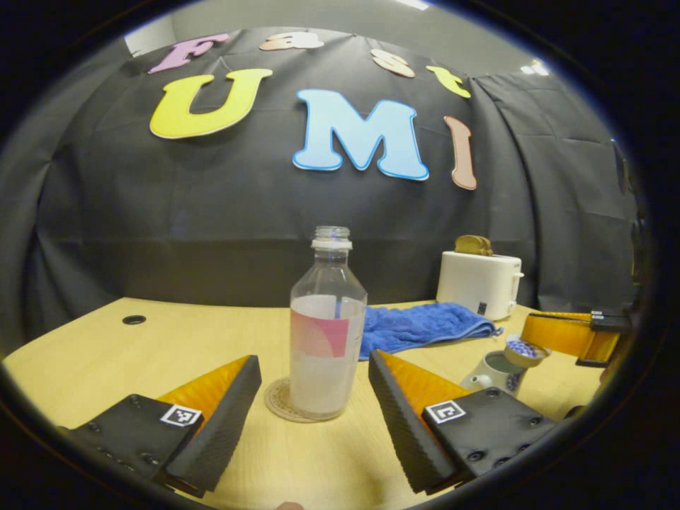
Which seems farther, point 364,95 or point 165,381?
point 364,95

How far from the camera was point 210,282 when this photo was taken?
475 millimetres

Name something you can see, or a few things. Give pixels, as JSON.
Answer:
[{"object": "water bottle", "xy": [327, 327]}]

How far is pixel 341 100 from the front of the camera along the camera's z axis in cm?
52.3

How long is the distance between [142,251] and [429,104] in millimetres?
1064

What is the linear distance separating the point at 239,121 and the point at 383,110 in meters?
0.425

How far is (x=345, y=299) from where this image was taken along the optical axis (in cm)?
16.9

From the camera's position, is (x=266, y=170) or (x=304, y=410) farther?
(x=266, y=170)

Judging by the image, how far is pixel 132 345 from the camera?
0.794 ft

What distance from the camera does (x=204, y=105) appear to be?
1.348ft

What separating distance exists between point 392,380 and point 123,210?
68.2 centimetres

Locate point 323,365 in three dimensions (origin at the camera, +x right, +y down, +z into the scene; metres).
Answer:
(-0.011, 0.104, 0.168)

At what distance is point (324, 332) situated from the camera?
0.541ft

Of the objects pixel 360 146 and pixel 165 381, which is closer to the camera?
pixel 165 381

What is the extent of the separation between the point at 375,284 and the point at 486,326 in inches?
12.05

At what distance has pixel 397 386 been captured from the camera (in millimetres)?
94

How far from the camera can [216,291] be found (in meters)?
0.483

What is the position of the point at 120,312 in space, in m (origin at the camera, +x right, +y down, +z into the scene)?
(-0.537, 0.163, 0.347)
